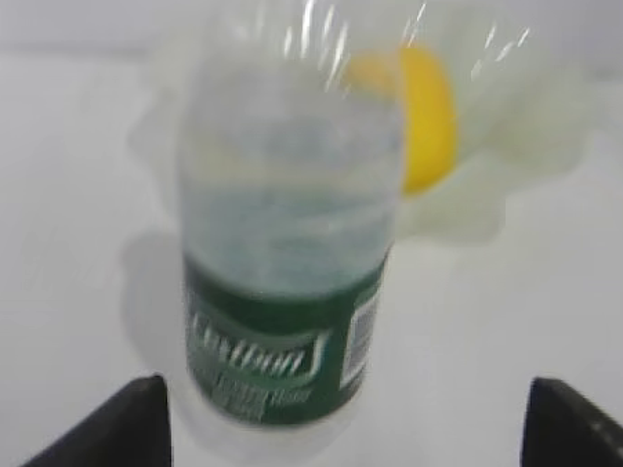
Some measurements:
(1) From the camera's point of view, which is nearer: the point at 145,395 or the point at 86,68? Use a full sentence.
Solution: Of the point at 145,395 and the point at 86,68, the lower depth value goes to the point at 145,395.
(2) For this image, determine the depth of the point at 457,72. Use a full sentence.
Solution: The range from the camera to the point at 457,72 is 0.391 m.
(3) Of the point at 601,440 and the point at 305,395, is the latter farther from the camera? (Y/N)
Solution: Y.
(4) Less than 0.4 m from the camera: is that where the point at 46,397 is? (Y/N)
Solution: Y.
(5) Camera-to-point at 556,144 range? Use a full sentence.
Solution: As far as I can tell, the point at 556,144 is 0.326 m from the camera.
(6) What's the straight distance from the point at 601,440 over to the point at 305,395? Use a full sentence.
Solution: The real-world distance between the point at 601,440 and the point at 305,395 is approximately 0.113 m.
